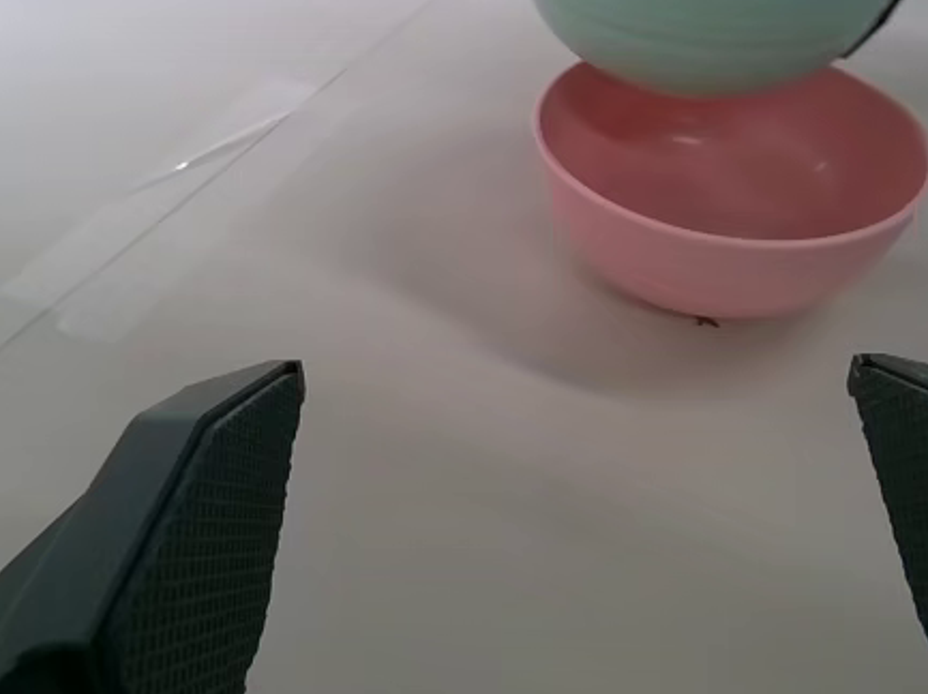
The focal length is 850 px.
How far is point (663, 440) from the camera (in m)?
0.251
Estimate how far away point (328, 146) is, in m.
0.381
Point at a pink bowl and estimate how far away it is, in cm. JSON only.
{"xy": [746, 206], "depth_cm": 32.2}
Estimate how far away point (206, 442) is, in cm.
7.4
